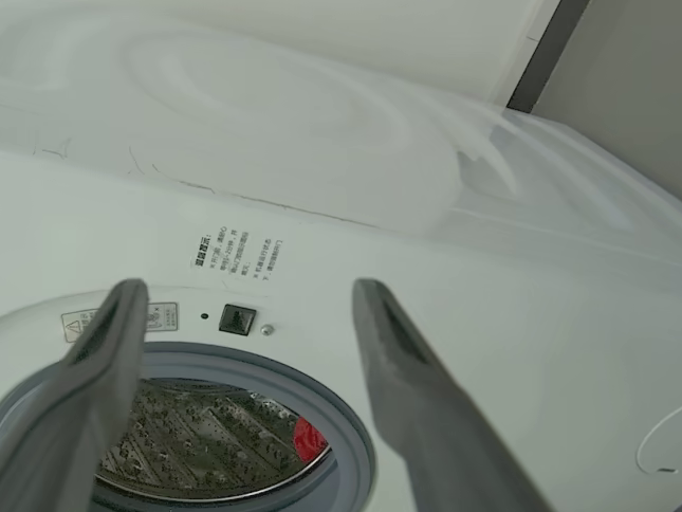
Q: Estimate how far from the lens the spot at column 12, row 13 is.
A: 440 millimeters
B: 926 millimeters
A: A
Q: Depth estimate for the spot at column 431, row 248, please.
A: 809 millimeters
B: 1278 millimeters
C: 324 millimeters
D: 512 millimeters
A: C
Q: which one closer to camera, the spot at column 586, row 332 or the spot at column 266, row 71?
A: the spot at column 586, row 332
B: the spot at column 266, row 71
A: A
Q: Please compute the straight-line distance between the spot at column 586, row 332 and the spot at column 266, row 71.
A: 264 millimeters
B: 176 millimeters
C: 396 millimeters
D: 594 millimeters
A: C
Q: Is the spot at column 114, row 196 less than 700 millimeters out from the lens?
A: Yes
B: No
A: A
